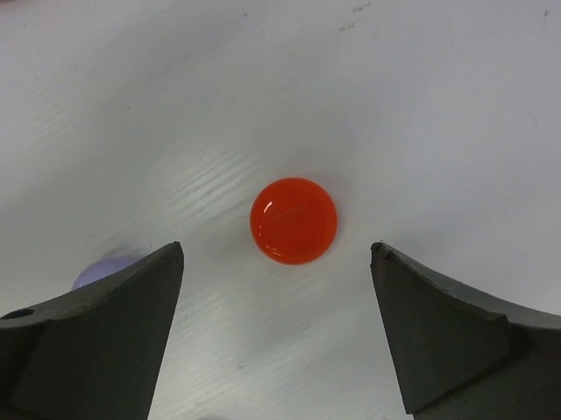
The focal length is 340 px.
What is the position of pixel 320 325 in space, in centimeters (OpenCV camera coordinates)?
(2.3, 6.7, 19.9)

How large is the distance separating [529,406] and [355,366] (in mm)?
147

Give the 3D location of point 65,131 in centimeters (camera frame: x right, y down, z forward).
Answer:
(-13.4, -5.0, 21.1)

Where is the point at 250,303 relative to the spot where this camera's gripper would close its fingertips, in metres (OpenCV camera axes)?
(-0.016, 0.037, 0.052)

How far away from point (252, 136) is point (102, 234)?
109mm

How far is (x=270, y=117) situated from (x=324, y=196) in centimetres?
6.0

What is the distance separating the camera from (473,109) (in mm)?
203

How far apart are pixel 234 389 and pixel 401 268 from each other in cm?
13.8

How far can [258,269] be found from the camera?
0.664 ft

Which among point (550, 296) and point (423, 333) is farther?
point (550, 296)

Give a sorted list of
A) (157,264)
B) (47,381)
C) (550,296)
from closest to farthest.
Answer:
(47,381) → (157,264) → (550,296)

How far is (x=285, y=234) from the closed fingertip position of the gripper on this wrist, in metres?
0.038

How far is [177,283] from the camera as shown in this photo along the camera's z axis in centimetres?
14.2

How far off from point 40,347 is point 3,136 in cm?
21.3

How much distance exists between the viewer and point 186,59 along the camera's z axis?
0.211 meters

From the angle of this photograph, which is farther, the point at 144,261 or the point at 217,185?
the point at 217,185

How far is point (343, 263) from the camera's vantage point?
0.659 feet

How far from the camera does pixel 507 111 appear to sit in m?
0.202

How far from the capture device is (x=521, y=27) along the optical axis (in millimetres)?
204

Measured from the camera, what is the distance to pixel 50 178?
0.210 meters

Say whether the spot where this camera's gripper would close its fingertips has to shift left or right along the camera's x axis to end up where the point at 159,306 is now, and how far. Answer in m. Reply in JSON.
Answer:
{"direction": "left", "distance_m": 0.041}

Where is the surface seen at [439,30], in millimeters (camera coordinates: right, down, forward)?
(97, -110, 206)

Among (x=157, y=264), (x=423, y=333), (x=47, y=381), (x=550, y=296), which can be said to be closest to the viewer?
(x=47, y=381)

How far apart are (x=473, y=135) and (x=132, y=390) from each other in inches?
8.38

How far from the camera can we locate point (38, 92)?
0.699ft

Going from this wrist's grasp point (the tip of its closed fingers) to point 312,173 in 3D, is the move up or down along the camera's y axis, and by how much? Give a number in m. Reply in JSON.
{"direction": "up", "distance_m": 0.039}

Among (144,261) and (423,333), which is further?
(144,261)
